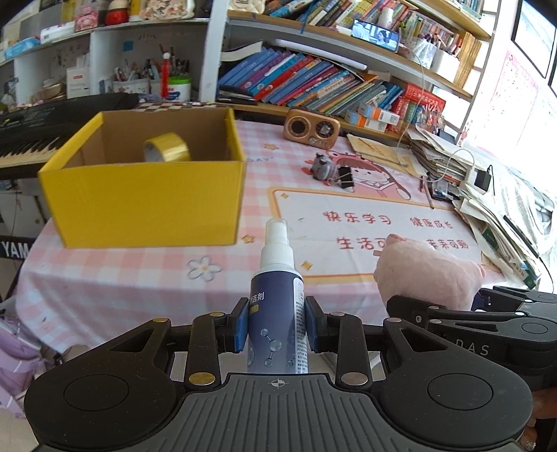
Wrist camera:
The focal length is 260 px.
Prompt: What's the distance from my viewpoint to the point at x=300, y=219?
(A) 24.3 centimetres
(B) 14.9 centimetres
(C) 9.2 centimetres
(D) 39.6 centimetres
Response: D

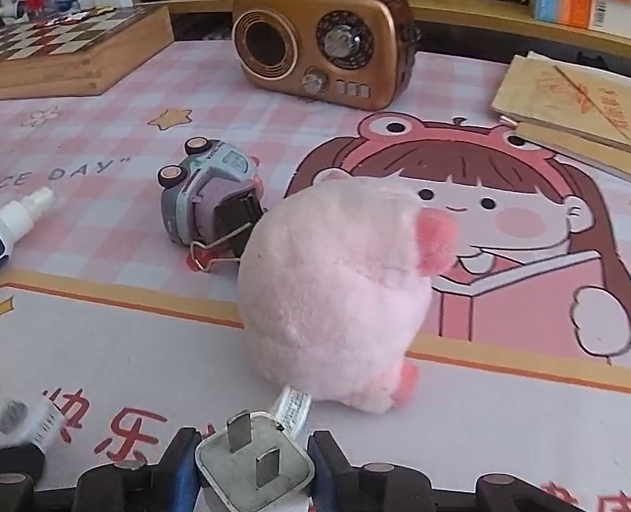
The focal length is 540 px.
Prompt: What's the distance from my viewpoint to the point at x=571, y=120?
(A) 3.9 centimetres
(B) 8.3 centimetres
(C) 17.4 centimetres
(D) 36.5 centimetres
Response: D

